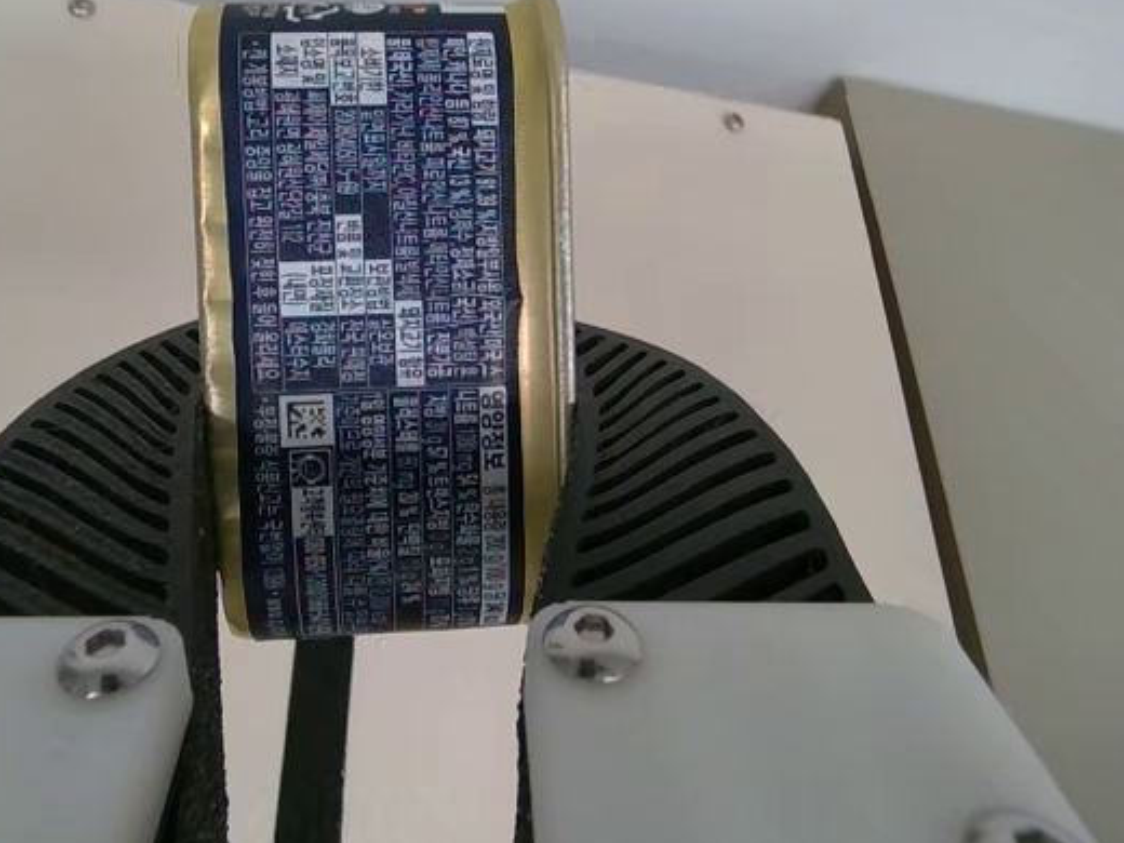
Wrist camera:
**Quick check: the can wider than 2.2cm?
(A) No
(B) Yes**
(B)

**Longest side of the can — how long?
(A) 3.8cm
(B) 1.9cm
(C) 0.9cm
(D) 7.7cm**
(D)

**How far into the scene is the can, counting from the camera?
(A) 10.1cm
(B) 18.4cm**
(A)

